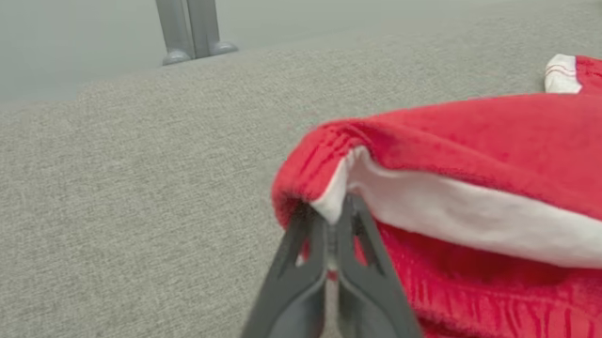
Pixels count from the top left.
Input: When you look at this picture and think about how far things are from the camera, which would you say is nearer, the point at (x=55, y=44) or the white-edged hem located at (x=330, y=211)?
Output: The white-edged hem located at (x=330, y=211)
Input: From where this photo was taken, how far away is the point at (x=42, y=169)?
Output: 244 millimeters
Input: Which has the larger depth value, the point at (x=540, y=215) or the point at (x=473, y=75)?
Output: The point at (x=473, y=75)
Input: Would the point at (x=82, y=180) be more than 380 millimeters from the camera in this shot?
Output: No
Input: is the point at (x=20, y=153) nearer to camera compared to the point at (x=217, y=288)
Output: No
